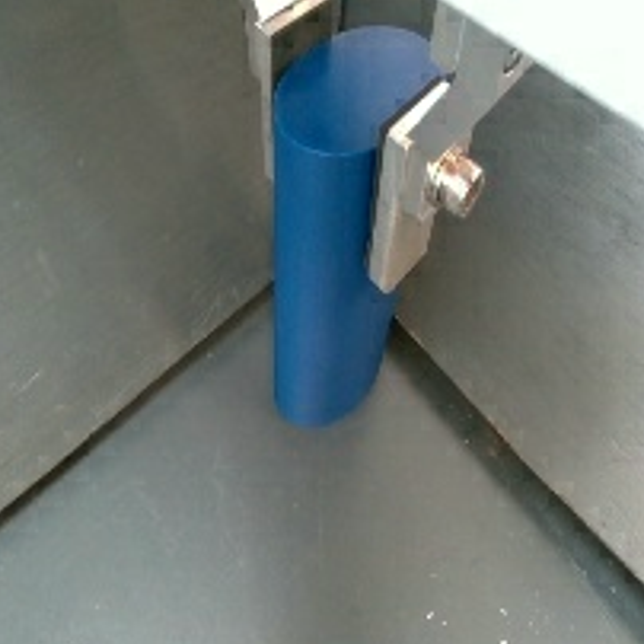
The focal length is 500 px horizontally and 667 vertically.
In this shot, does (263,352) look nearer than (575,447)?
No

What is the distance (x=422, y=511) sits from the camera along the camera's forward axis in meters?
0.183

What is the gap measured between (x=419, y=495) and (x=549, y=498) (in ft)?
0.162

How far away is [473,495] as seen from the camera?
18.7 centimetres

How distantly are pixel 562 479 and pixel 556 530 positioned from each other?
17mm

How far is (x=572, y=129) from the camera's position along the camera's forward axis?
0.181 metres

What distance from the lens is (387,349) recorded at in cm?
21.4

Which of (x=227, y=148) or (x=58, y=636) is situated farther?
(x=227, y=148)

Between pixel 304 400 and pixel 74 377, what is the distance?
0.082m

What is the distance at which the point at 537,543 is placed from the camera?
0.181 metres

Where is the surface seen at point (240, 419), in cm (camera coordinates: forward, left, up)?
(19.4, 3.2, -2.8)

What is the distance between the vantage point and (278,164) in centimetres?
13.2

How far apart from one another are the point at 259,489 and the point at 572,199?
0.137 metres

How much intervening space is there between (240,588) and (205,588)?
12mm

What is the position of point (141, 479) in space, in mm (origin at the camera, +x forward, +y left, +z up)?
(180, 65, -43)

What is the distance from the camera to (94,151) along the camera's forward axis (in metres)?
0.172

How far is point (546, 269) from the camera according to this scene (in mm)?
182

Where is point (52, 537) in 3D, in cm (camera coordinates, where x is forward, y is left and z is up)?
(16.8, 9.2, -5.5)

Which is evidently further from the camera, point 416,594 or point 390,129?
point 416,594

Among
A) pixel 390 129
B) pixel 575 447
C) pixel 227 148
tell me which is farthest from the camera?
pixel 227 148

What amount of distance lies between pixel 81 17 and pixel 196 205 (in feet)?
0.203

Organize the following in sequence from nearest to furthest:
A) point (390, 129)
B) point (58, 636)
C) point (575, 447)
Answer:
point (390, 129), point (58, 636), point (575, 447)

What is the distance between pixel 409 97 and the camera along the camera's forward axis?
13.3 centimetres
